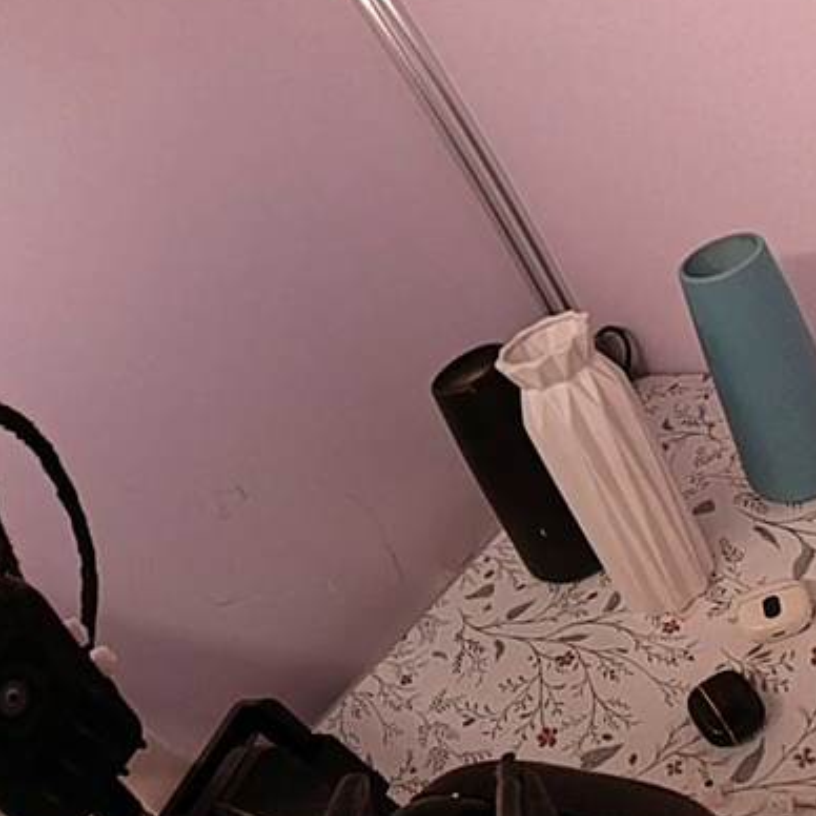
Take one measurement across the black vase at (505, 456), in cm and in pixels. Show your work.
Actual size ≈ 21.8 cm
Opposite edges: (460, 357), (562, 581)
Size in the image = √((562 - 460)² + (581 - 357)²) = 246 px
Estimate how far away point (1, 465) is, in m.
0.550
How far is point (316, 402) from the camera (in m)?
0.723
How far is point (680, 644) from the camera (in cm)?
50.1
